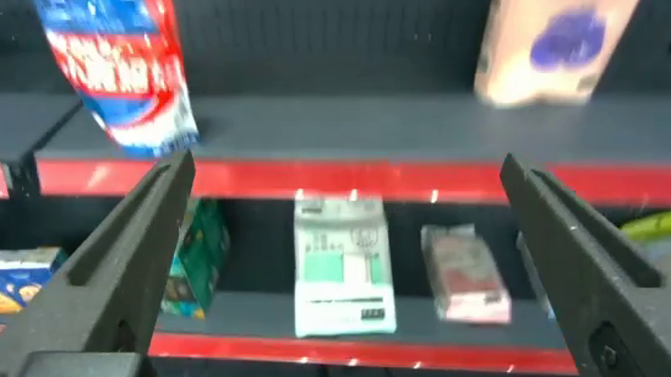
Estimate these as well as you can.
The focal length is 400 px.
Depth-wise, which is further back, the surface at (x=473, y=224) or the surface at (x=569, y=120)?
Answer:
surface at (x=473, y=224)
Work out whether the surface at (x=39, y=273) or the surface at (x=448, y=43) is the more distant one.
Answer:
surface at (x=39, y=273)
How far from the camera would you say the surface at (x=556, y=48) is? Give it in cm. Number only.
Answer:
47.7
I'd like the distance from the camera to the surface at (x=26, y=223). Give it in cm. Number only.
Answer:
89.8
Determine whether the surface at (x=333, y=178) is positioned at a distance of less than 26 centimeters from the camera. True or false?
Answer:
False.
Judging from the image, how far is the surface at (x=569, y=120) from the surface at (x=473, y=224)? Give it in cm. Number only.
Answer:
42.9
